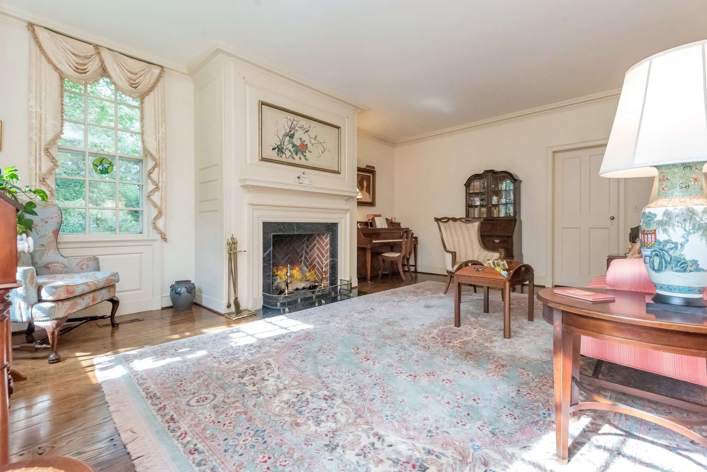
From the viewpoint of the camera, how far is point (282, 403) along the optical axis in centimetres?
163

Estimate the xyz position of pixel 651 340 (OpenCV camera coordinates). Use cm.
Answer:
(93, 33, 99)

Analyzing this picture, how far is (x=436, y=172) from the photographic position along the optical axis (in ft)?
20.8

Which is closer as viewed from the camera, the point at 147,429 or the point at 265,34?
the point at 147,429

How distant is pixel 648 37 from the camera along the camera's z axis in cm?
322

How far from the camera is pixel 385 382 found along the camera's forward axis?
1841 millimetres

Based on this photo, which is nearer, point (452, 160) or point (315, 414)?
point (315, 414)

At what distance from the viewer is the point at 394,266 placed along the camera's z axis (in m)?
6.48

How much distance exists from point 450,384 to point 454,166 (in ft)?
16.4

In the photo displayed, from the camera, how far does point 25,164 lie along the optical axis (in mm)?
2873

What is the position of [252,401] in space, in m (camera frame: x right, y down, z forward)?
(-0.53, 0.87, 1.66)

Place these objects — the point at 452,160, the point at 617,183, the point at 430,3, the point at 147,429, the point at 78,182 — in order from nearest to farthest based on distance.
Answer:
the point at 147,429 → the point at 430,3 → the point at 78,182 → the point at 617,183 → the point at 452,160

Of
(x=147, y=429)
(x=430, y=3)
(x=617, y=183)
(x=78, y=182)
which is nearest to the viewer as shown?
(x=147, y=429)

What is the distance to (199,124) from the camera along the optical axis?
12.5 feet

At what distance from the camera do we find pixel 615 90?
4.33 meters

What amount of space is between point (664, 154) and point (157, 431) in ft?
7.36

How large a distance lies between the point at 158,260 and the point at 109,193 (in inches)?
34.2

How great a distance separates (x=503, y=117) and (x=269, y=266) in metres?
4.57

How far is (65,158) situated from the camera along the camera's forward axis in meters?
3.15

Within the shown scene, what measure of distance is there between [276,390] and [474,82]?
4300 millimetres

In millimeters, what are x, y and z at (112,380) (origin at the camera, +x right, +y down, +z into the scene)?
(-1458, 871, 1908)

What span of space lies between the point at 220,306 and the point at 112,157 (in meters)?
2.00

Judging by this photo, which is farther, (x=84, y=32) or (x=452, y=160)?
(x=452, y=160)
